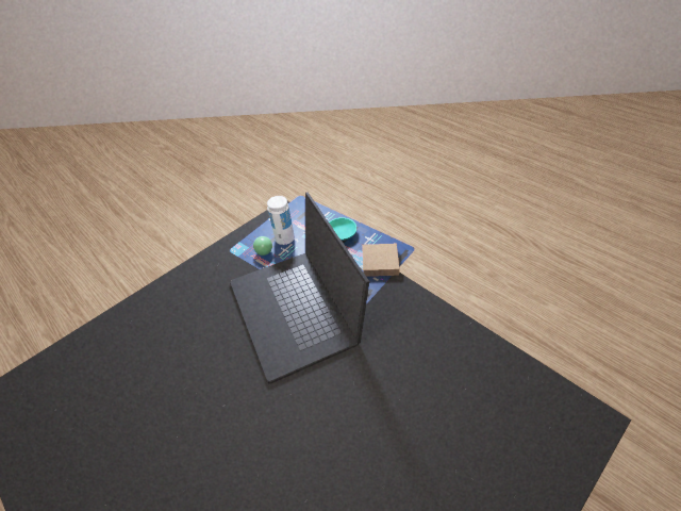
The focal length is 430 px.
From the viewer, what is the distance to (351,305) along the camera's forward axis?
1026 mm

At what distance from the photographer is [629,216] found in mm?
2273

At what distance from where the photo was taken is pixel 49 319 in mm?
2036

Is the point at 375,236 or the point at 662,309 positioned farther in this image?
the point at 662,309

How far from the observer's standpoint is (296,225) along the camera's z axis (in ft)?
4.565

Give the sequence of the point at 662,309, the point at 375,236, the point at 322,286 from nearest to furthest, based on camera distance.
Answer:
the point at 322,286
the point at 375,236
the point at 662,309

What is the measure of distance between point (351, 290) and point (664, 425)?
1.338 m

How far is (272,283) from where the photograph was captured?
47.52 inches

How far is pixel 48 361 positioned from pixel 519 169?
2.496 metres

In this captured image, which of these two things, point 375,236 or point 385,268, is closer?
point 385,268

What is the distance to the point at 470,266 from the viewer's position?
6.892 ft

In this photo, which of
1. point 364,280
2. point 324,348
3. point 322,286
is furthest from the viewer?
point 322,286

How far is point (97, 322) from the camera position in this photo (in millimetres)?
1169

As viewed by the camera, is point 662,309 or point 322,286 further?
point 662,309

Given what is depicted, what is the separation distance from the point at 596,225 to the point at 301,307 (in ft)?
5.989

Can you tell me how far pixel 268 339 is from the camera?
3.549ft

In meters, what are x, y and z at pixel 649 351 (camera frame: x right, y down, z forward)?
(1.232, 0.384, 1.728)

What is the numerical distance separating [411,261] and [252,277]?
1099 millimetres

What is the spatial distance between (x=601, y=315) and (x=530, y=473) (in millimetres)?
1275

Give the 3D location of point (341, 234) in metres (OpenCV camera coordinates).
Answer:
(0.002, -0.064, 1.341)

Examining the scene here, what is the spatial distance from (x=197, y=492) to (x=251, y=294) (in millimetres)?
491

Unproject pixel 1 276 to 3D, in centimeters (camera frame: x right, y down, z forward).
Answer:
(-176.6, 10.8, 226.0)

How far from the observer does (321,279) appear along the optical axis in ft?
3.918
